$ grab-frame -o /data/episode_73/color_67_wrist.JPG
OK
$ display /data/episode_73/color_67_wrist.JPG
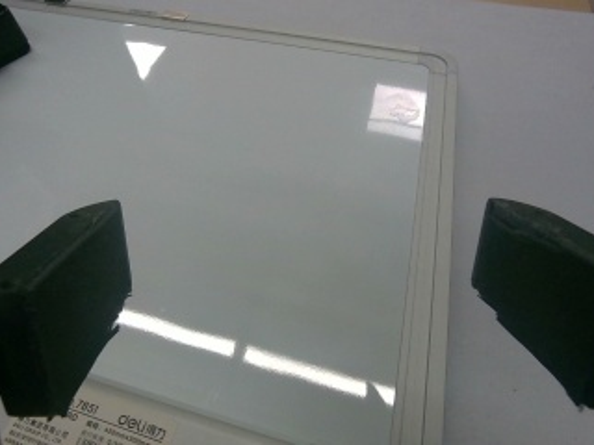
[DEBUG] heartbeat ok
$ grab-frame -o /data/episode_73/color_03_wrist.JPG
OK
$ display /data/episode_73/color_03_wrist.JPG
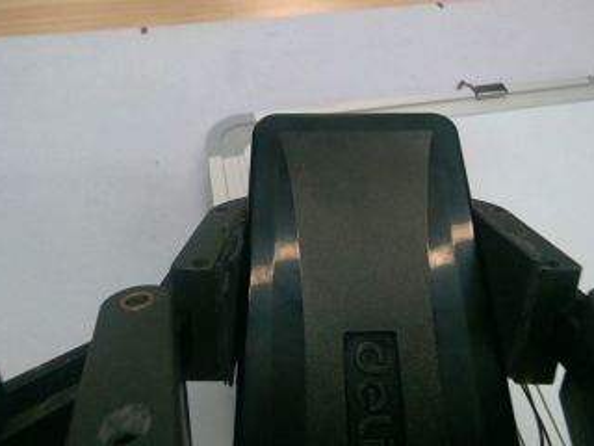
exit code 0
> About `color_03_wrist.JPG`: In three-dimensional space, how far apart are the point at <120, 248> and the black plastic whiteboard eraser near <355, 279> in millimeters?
The distance separating the point at <120, 248> and the black plastic whiteboard eraser near <355, 279> is roughly 130 millimeters.
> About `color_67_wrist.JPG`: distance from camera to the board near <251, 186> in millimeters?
Measured from the camera, the board near <251, 186> is 213 millimeters away.
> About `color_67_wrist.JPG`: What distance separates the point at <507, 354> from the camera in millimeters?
From where the picture was taken, the point at <507, 354> is about 172 millimeters away.
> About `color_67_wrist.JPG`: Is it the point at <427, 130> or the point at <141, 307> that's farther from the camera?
Between the point at <427, 130> and the point at <141, 307>, the more distant from the lens is the point at <427, 130>.
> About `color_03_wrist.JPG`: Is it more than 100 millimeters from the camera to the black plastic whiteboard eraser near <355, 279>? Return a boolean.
false
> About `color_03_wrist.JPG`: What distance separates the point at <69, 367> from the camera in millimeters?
The point at <69, 367> sits 65 millimeters from the camera.
